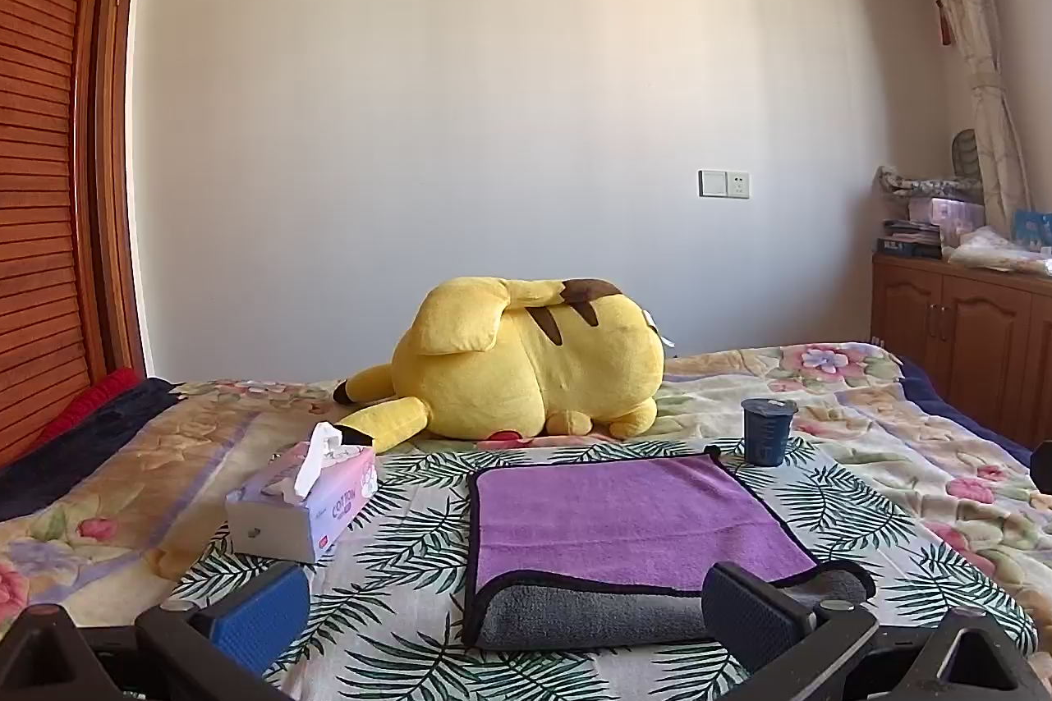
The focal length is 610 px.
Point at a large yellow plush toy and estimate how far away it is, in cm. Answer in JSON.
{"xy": [529, 359], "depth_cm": 77.8}
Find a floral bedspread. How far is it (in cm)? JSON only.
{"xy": [104, 552], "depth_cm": 46.1}
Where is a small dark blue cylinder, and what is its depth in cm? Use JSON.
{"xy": [766, 414], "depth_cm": 60.6}
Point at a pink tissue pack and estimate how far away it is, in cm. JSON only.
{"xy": [273, 522], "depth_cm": 45.1}
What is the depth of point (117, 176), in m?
1.43
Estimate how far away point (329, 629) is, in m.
0.36
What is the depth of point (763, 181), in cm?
161.6
